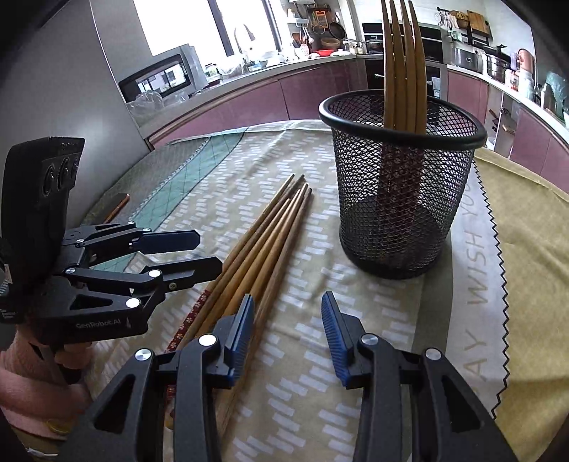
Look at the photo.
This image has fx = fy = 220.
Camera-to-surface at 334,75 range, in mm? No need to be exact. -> 1288 mm.
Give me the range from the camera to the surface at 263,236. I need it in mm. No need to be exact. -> 174 mm.
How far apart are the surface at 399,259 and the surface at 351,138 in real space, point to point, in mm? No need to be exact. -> 76 mm.
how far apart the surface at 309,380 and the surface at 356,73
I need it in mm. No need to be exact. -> 2394 mm.
